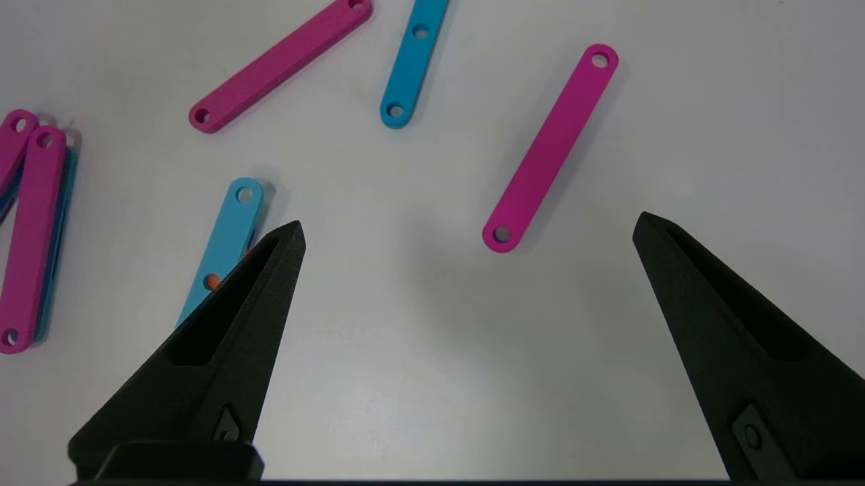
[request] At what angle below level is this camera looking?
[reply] 80°.
